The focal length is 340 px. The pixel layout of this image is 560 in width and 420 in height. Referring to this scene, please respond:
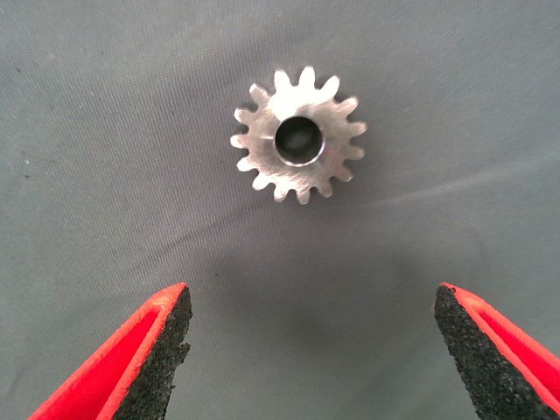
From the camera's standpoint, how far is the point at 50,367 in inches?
6.57

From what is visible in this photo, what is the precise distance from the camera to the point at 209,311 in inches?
6.18

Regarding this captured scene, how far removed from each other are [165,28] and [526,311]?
199 mm

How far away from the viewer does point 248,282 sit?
152 millimetres

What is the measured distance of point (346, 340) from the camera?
16.5cm

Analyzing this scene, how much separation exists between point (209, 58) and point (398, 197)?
89 mm

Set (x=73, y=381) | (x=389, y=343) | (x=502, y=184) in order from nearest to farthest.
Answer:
(x=73, y=381) < (x=502, y=184) < (x=389, y=343)

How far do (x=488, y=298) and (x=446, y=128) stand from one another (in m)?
0.086

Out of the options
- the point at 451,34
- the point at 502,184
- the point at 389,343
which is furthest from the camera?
the point at 389,343

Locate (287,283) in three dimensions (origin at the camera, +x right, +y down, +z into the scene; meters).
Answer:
(0.002, 0.030, 0.152)

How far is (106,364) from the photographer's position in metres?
0.068

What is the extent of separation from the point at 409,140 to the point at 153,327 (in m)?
0.109

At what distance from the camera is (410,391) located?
17.9 cm

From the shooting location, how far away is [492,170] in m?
0.134

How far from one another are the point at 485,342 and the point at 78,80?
14.7 cm

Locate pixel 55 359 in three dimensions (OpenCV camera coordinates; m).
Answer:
(-0.112, 0.071, 0.165)

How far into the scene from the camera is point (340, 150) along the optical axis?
0.361 ft

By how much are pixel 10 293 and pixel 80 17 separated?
0.122m

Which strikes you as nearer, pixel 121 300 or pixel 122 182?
pixel 122 182

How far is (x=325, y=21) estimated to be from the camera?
0.373 ft

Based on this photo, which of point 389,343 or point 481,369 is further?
point 389,343

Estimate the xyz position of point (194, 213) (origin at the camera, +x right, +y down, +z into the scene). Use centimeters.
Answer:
(-3.6, -0.1, 13.9)

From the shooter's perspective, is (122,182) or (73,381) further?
(122,182)
